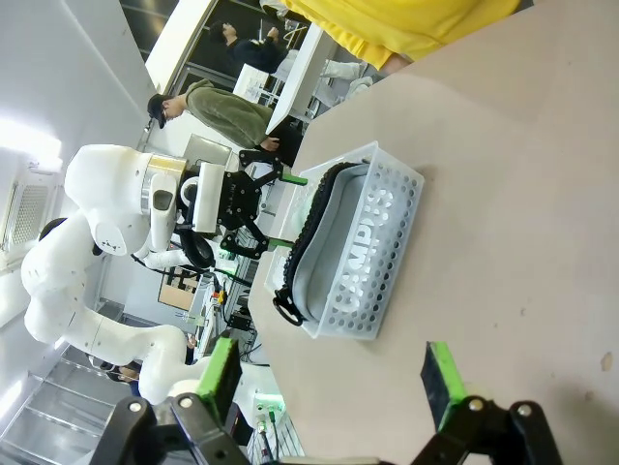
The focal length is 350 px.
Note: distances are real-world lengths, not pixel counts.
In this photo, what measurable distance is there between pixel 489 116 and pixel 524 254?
0.152m

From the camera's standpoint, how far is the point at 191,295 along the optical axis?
2.983 m

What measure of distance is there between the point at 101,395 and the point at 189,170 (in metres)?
4.086

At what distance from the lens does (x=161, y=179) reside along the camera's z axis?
40.6 cm

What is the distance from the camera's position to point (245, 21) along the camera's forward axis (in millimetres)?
4837

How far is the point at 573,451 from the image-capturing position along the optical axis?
13.3 centimetres

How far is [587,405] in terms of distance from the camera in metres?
0.138

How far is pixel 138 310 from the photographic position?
164.37 inches

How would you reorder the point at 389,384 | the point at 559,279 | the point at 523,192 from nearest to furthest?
the point at 559,279 < the point at 523,192 < the point at 389,384

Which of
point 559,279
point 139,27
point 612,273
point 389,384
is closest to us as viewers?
point 612,273

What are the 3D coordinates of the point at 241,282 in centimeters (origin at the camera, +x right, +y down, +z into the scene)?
(-43.2, 26.7, 215.4)

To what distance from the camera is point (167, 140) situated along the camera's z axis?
5.007 metres

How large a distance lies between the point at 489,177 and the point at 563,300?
13.8 centimetres

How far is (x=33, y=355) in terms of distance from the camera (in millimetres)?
2769

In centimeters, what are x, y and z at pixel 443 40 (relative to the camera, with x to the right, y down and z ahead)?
(20.5, -30.7, 45.2)

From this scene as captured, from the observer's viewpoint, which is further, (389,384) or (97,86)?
(97,86)

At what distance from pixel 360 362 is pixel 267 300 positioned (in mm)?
481

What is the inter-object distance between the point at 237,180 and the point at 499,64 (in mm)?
351

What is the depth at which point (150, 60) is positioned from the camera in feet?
14.541

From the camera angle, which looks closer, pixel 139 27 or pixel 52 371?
pixel 52 371

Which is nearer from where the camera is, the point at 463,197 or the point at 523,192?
the point at 523,192

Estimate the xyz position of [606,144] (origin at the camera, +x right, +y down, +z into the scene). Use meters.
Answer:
(0.203, -0.065, 0.170)

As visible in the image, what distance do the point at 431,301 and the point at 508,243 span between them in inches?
3.75
